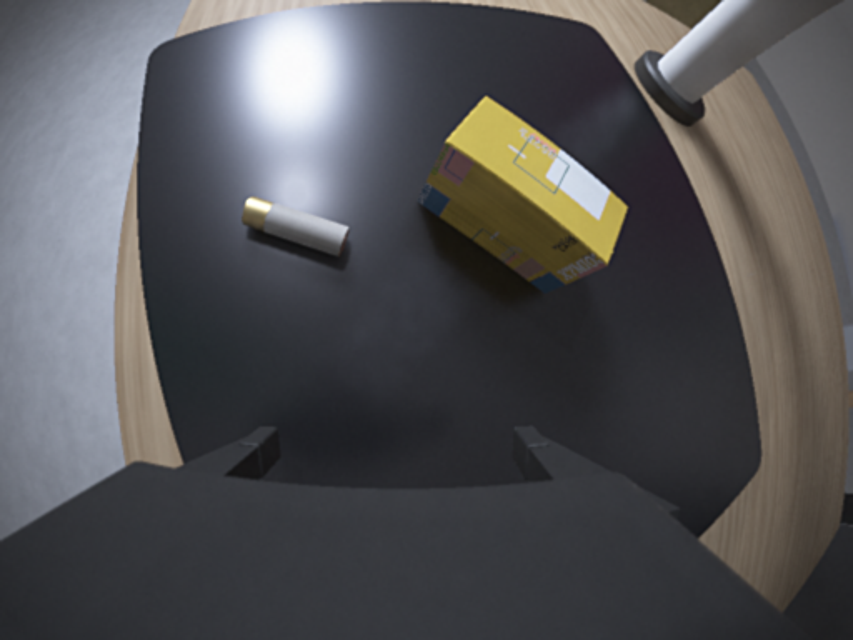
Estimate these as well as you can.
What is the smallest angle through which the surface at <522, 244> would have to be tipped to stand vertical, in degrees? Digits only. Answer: 0
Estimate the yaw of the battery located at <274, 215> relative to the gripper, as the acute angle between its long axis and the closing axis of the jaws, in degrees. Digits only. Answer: 17
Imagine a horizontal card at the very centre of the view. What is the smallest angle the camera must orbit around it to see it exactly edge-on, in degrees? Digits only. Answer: 73
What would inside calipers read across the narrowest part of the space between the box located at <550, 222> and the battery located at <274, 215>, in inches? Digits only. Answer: 1.6
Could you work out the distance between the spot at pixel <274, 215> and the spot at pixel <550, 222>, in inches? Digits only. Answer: 4.7
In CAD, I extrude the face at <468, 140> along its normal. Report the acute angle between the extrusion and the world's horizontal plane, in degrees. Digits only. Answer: 90
